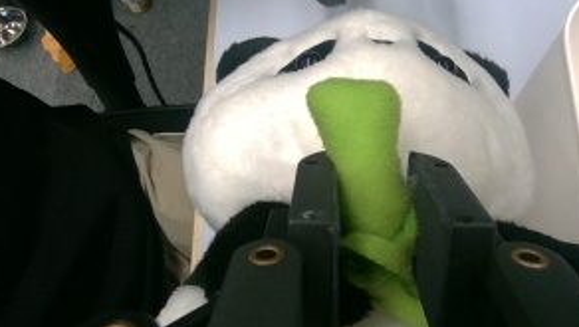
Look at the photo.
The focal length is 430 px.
The surface at (74, 286) and the surface at (302, 137) are 32.8 centimeters apart.
The surface at (461, 179) lies at roughly 8.7 centimeters from the camera.
The camera is separated from the surface at (558, 58) by 20.8 centimeters.
Measured from the camera, the green felt stalk seen at (363, 163) is 9.4 centimeters away.
The z-distance from the camera to the surface at (466, 42) is 35.3 centimeters.
